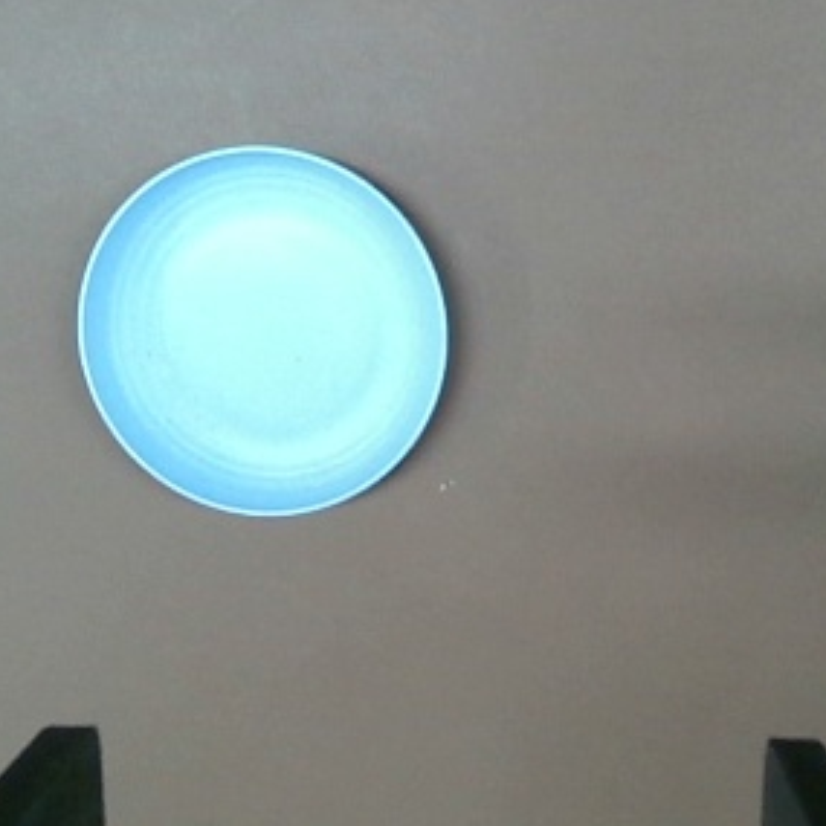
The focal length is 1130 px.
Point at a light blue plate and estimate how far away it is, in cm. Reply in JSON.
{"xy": [259, 305], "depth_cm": 61.6}
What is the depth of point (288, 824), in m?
0.672
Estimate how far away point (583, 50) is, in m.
0.594
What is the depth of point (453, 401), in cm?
62.7
